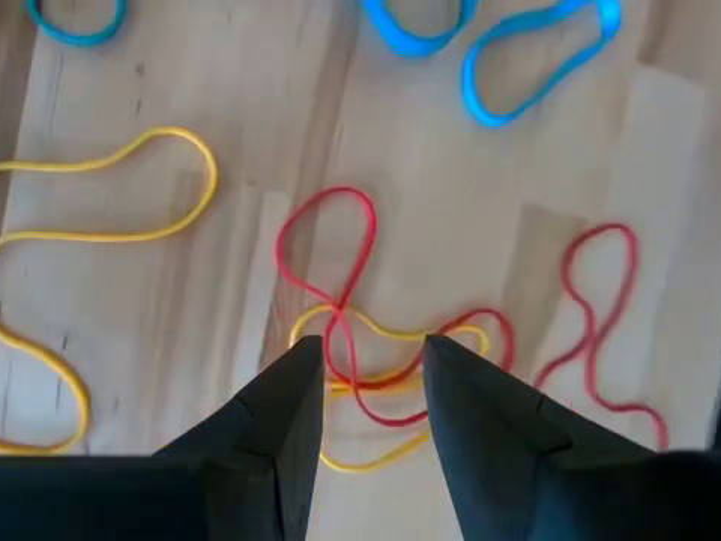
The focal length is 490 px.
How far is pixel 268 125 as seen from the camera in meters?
0.166

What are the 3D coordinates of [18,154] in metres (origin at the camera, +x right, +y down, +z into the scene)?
(-0.105, -0.036, 0.143)

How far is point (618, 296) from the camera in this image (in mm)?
220

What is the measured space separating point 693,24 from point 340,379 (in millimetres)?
213

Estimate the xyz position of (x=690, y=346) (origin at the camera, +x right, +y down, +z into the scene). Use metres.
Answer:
(0.155, 0.036, 0.236)

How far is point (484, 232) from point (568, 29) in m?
0.088

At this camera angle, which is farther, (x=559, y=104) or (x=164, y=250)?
(x=559, y=104)

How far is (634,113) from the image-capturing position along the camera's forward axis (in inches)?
8.35

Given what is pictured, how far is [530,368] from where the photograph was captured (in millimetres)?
210

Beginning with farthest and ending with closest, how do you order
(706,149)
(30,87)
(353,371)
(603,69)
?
(706,149) → (603,69) → (353,371) → (30,87)

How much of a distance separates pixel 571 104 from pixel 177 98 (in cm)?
15.3

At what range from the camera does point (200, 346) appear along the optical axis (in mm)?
166

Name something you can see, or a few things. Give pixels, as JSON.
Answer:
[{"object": "thin red rubber band", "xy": [347, 286]}]

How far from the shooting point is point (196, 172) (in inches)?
6.30

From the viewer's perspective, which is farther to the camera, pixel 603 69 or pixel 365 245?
pixel 603 69

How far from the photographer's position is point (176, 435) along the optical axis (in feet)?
0.547

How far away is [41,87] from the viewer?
14.3cm

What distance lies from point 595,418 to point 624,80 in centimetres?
14.7
